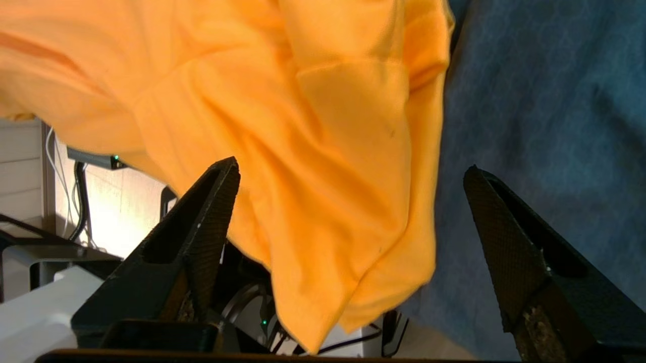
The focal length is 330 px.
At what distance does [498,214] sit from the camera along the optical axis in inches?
3.70

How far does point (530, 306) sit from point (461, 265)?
8.8 centimetres

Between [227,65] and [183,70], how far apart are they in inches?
1.06

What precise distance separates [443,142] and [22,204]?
160.2 centimetres

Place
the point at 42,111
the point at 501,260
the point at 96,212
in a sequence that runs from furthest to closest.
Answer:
1. the point at 96,212
2. the point at 42,111
3. the point at 501,260

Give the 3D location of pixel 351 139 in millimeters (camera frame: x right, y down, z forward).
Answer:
(11, -19, 135)

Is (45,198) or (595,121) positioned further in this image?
(45,198)

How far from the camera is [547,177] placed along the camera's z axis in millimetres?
128

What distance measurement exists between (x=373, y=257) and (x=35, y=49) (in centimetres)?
28.5

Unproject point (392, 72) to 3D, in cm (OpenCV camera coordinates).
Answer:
(2.6, -4.2, 12.1)

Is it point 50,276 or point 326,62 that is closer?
point 326,62

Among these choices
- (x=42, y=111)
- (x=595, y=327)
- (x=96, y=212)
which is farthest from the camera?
(x=96, y=212)

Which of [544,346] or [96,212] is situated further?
[96,212]

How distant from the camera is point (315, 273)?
0.524 ft

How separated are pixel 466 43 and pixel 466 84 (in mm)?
15

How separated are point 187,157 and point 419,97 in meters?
0.124

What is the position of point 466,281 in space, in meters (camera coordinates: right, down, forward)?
(0.073, 0.049, 0.166)

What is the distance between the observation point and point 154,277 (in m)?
0.071

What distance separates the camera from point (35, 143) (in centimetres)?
118.3

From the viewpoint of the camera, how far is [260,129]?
156mm

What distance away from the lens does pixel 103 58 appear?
0.206m

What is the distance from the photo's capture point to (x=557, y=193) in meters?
0.129

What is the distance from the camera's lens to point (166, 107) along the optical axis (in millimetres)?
175
